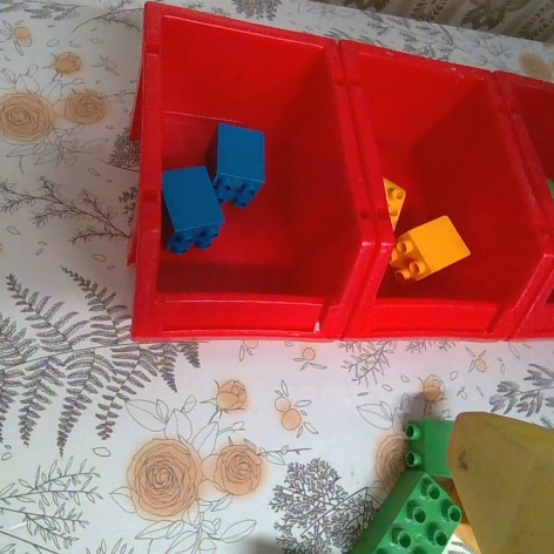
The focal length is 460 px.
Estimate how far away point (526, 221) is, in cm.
27.5
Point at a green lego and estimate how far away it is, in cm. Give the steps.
Pixel: (427, 436)
Opposite edges: (428, 472), (429, 419)
Apparent size = √((429 − 428)² + (472 − 419)²) = 53 px
True size ≈ 3.0 cm
Depth = focal length × true size ÷ apparent size = 460 × 3.0 ÷ 53 = 26.0 cm
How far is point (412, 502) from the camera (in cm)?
25.5
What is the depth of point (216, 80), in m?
0.296
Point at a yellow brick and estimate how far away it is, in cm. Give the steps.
Pixel: (433, 245)
Opposite edges: (416, 228), (436, 270)
Apparent size = √((436 − 416)² + (270 − 228)²) = 47 px
True size ≈ 3.1 cm
Depth = focal length × true size ÷ apparent size = 460 × 3.1 ÷ 47 = 30.3 cm
